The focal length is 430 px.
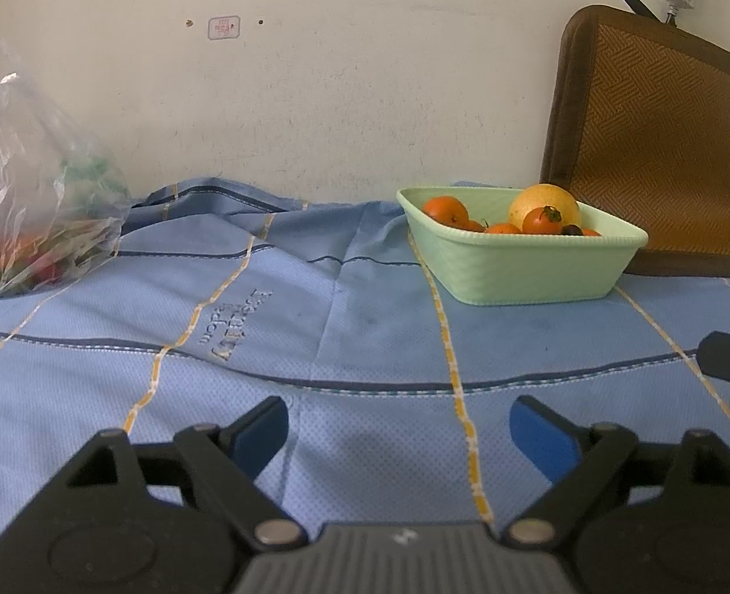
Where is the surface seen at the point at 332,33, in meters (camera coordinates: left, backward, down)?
(0.038, -0.368, -0.260)

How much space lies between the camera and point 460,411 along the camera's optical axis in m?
0.189

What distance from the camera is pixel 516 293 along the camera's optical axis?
10.86 inches

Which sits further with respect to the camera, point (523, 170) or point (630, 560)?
point (523, 170)

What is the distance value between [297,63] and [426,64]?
130mm

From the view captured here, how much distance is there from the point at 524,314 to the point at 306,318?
14.2 centimetres

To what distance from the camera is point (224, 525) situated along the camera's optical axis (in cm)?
6.1

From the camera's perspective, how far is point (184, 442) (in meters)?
0.084

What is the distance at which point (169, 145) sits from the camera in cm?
41.3

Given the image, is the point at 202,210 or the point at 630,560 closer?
the point at 630,560

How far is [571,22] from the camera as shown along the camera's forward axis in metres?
0.337

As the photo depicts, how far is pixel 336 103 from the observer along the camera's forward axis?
15.93 inches

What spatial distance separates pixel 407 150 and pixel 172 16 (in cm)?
29.7

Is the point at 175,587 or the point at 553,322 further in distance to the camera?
the point at 553,322

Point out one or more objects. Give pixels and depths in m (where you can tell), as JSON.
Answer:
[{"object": "clear plastic bag", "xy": [19, 184]}, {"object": "brown woven mat", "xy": [660, 149], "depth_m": 0.405}, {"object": "pale green basket", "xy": [533, 267], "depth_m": 0.263}, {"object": "tomato-like red fruit", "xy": [542, 219], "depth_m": 0.281}, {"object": "blue cloth", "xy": [337, 340], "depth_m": 0.246}, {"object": "orange mandarin", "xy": [445, 211]}]

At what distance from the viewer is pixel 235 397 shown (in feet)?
0.636

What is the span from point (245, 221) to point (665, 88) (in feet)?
1.613

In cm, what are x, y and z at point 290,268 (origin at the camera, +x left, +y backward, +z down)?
(5.7, -32.7, -2.2)
